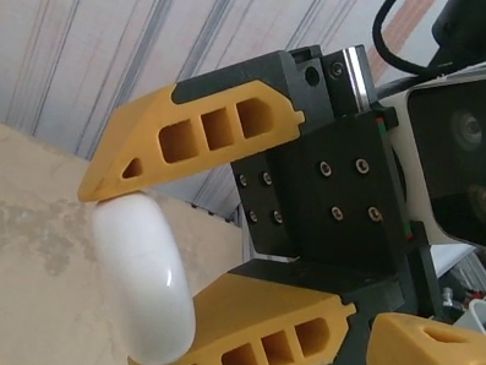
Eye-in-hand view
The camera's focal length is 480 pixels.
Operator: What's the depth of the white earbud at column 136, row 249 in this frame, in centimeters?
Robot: 11.6 cm
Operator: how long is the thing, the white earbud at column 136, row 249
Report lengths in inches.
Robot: 1.8 in
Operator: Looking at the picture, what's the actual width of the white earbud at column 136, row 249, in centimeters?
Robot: 2.0 cm
